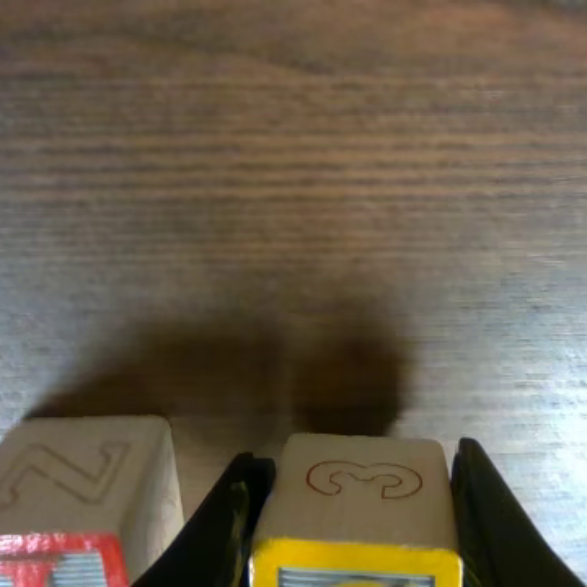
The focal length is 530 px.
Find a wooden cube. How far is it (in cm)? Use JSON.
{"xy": [356, 524], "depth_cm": 7.9}
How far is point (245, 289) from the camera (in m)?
0.10
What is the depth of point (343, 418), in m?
0.11
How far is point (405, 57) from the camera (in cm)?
8.5
